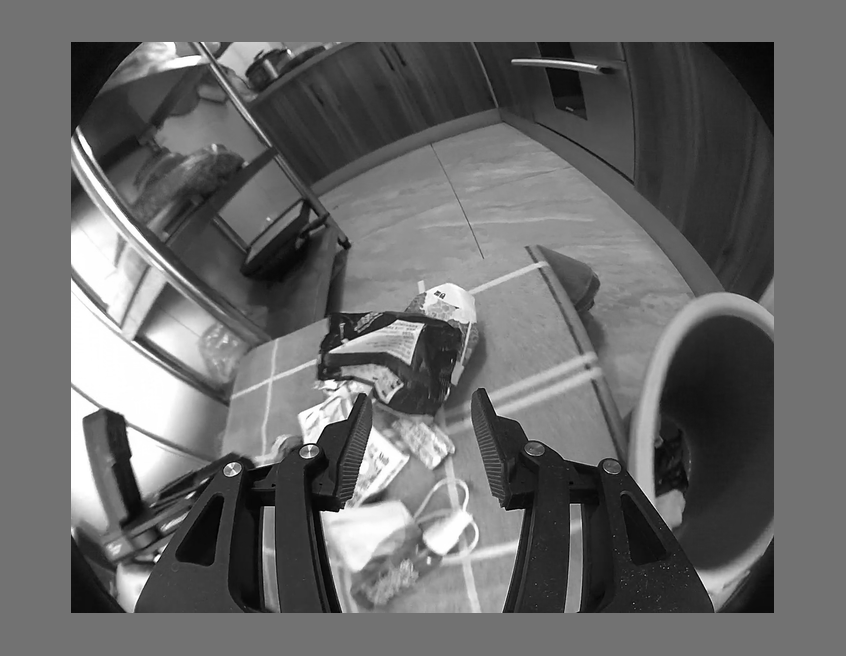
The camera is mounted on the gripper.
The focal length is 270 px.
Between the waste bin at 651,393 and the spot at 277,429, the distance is 38.9 centimeters.
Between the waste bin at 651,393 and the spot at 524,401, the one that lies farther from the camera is the spot at 524,401.
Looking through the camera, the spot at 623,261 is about 47.0 centimeters away.
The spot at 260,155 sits 48.7 centimeters from the camera.
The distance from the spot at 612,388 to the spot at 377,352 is 39.1 centimeters.
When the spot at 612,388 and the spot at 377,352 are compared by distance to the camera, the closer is the spot at 377,352.
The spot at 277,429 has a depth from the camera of 29.6 centimeters.
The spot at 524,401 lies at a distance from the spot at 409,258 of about 60.5 centimeters.
